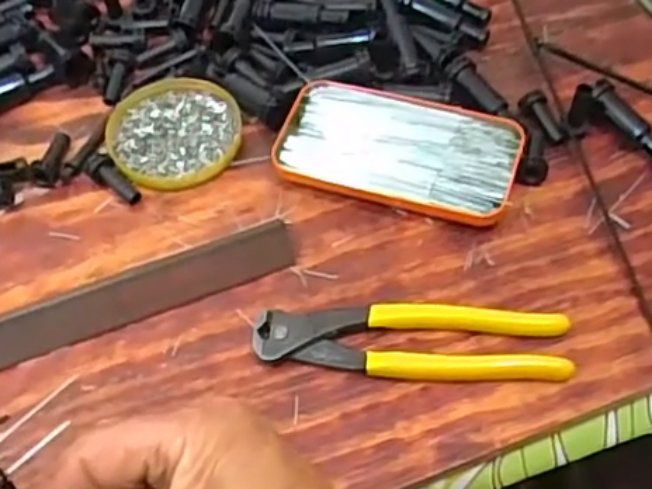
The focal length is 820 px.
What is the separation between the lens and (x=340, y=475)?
15.85 inches

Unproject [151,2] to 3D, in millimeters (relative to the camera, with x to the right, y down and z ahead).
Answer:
(-127, -177, 603)

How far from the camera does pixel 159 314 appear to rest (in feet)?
1.516

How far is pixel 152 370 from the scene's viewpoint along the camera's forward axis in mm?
446

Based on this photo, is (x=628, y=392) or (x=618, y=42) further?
(x=618, y=42)

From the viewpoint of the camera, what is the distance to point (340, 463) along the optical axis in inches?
16.00

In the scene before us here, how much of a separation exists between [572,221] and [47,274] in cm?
31.0

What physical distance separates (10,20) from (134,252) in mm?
214

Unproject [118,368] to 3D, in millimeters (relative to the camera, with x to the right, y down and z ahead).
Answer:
(-112, 67, 447)

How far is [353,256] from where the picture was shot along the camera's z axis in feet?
1.571

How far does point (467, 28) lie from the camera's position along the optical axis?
1.824 ft

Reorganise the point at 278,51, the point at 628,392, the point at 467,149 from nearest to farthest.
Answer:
the point at 628,392 → the point at 467,149 → the point at 278,51

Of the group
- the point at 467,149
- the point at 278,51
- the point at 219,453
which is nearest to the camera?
the point at 219,453

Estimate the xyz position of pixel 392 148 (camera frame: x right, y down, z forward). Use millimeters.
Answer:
(42, -60, 508)

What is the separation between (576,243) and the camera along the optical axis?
47.2 centimetres

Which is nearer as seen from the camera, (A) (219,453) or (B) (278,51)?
(A) (219,453)

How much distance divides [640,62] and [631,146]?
0.075 metres

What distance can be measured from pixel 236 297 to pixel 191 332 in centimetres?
3.2

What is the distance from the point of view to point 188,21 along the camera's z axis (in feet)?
1.889

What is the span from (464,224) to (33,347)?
0.824 ft

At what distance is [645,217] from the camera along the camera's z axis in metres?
0.478

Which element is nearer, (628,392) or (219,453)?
(219,453)

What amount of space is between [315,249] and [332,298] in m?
0.037
